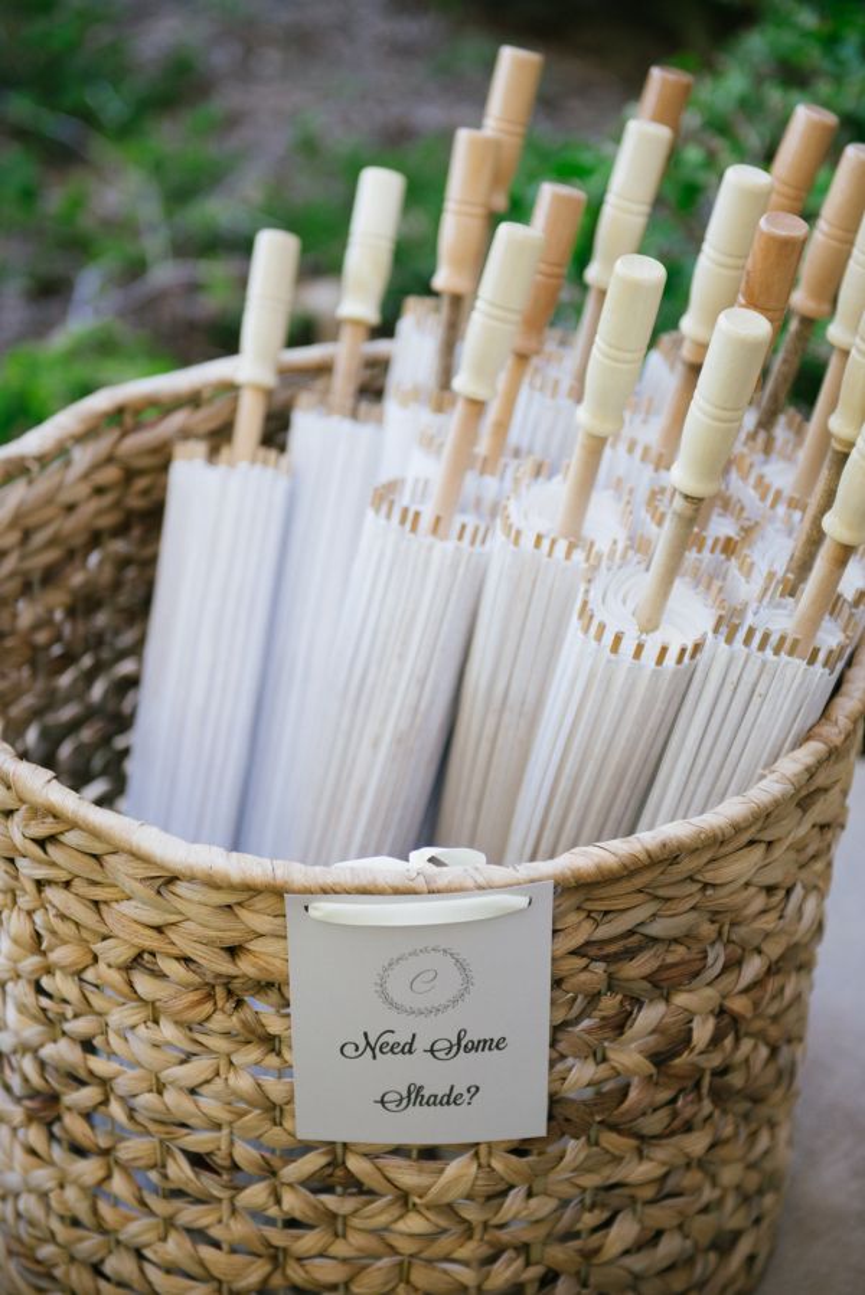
Q: From the camera, how far is the cream paper tag seen at (421, 1014)? Report lengths in centimetres.
A: 101.7
Q: How far away does the parasol wooden handle seen at (707, 445) sit from the point where this was shot? Report lengths in centimetres.
A: 101.5
Q: Measure the straight-line distance from the white parasol seen at (320, 525) to the cream paper tag seen at (421, 1014). Report lengths in centimetres.
A: 40.6
